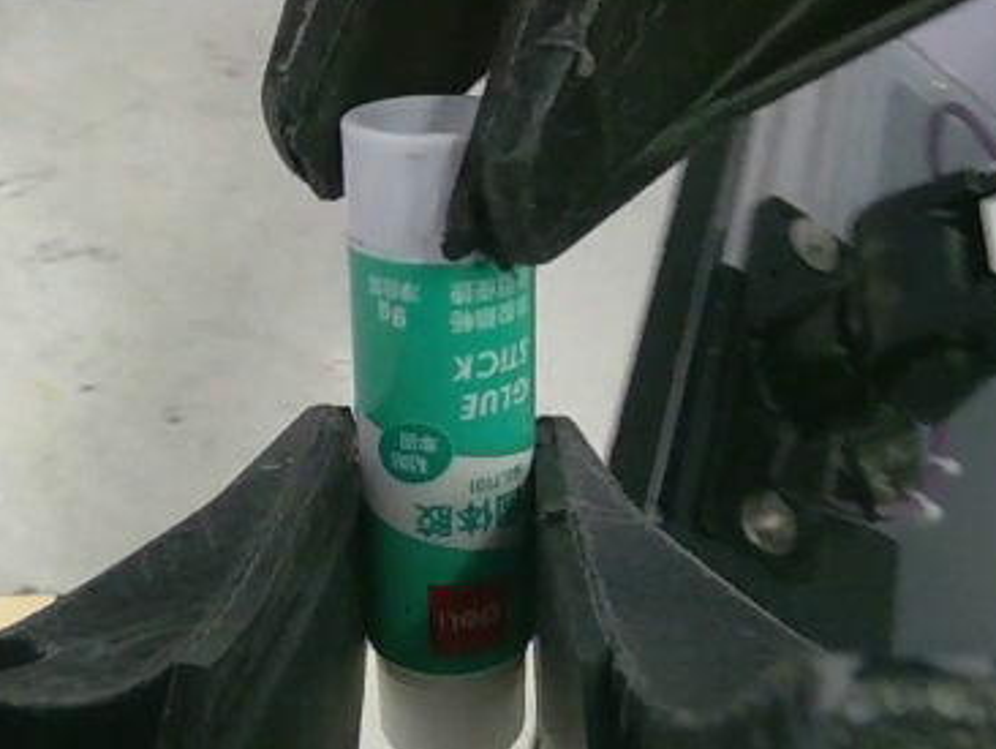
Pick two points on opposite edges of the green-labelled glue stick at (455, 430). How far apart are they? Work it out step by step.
Real span ≈ 1.8 cm
Edge pixels: (360, 436), (532, 427)
Span in the image = sqrt((532 - 360)^2 + (436 - 427)^2) = 172 px
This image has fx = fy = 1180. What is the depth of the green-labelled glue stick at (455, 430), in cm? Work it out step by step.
Depth = focal length * real span / span in the image = 1180 * 1.8 / 172 = 12.3 cm
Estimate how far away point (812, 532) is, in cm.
55.6
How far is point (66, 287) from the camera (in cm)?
41.6
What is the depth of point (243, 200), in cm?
46.7
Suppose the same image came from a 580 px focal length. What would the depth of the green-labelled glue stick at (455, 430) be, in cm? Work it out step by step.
Depth = focal length * real span / span in the image = 580 * 1.8 / 172 = 6.1 cm
